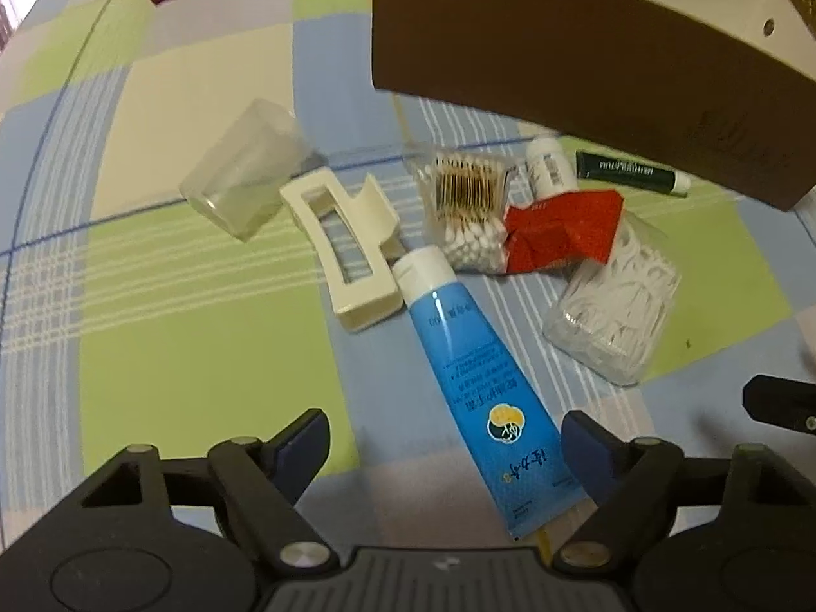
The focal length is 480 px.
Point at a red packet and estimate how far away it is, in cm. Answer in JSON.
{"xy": [559, 230], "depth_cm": 23.2}
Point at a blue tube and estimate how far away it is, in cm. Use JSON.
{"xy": [482, 392], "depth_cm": 21.0}
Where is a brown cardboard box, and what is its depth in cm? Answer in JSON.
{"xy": [591, 76], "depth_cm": 26.2}
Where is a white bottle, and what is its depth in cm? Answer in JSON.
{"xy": [549, 163], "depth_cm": 26.7}
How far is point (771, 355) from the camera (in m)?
0.25
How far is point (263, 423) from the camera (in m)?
0.21
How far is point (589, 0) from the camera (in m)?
0.21
